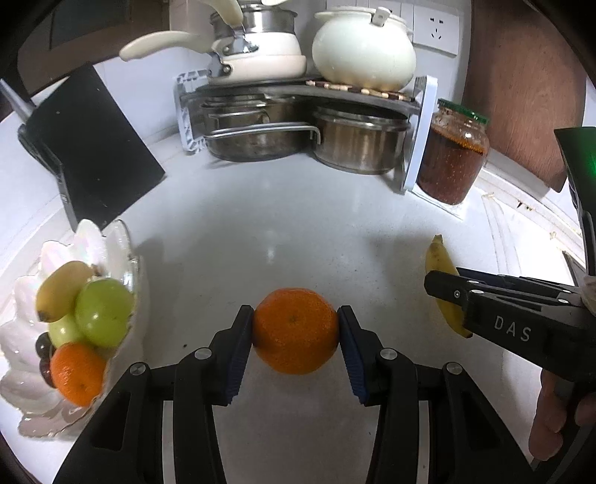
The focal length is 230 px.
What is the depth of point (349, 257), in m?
0.210
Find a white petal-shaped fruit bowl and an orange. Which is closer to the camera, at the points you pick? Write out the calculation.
White petal-shaped fruit bowl: pixel (108, 252), depth ≈ 14.9 cm
Orange: pixel (294, 325), depth ≈ 10.0 cm
Comparison: 10.0 < 14.9
Closer to the camera: orange
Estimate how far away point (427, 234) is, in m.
0.236
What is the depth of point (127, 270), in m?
0.132
